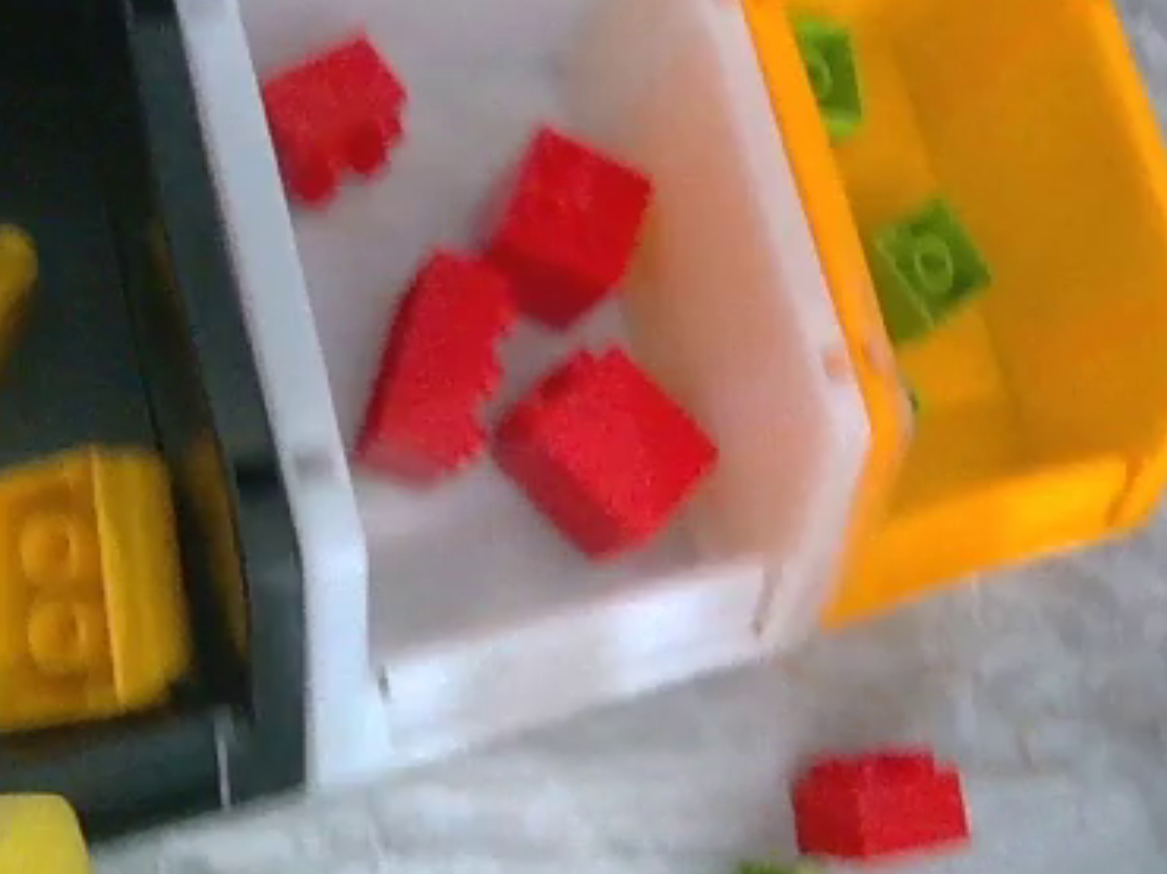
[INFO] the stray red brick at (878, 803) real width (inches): 1.0
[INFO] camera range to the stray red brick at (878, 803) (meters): 0.297
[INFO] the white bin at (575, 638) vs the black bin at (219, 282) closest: black bin
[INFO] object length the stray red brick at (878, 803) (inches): 1.7
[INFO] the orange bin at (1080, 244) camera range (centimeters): 35.0
